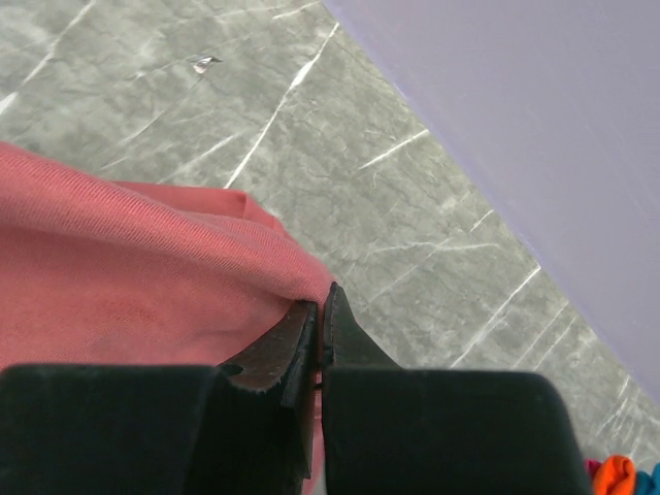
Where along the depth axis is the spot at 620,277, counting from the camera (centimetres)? 30.0 cm
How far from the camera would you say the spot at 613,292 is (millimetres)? 315 mm
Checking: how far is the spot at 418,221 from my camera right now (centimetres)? 27.5 cm
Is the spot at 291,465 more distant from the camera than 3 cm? yes
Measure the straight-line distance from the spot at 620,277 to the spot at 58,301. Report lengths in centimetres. 35.4 cm
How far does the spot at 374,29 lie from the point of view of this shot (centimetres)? 25.4 cm
